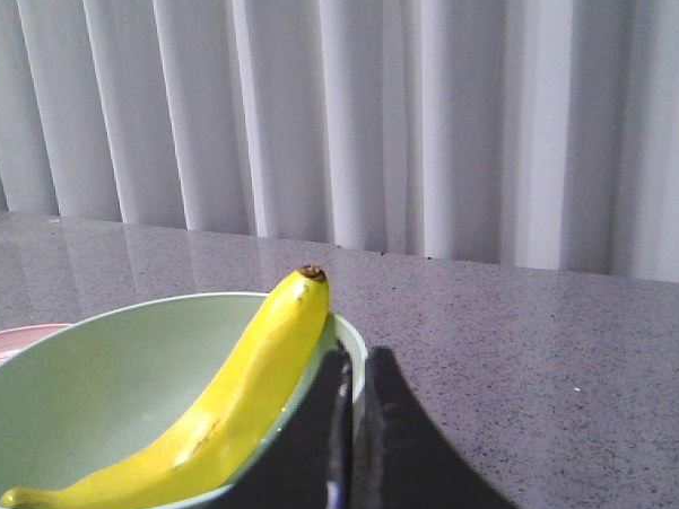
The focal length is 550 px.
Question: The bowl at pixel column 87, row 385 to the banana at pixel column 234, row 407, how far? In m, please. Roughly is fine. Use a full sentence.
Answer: The distance of the bowl at pixel column 87, row 385 from the banana at pixel column 234, row 407 is about 0.10 m.

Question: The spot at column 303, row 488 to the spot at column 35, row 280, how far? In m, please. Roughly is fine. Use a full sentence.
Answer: The distance of the spot at column 303, row 488 from the spot at column 35, row 280 is about 0.75 m.

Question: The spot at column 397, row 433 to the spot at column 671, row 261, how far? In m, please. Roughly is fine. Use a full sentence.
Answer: The distance of the spot at column 397, row 433 from the spot at column 671, row 261 is about 0.62 m.

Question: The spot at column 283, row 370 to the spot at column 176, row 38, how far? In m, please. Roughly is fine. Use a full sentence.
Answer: The distance of the spot at column 283, row 370 from the spot at column 176, row 38 is about 0.62 m.

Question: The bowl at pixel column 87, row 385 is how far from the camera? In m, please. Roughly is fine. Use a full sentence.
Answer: The estimated depth of the bowl at pixel column 87, row 385 from the camera is 0.34 m.

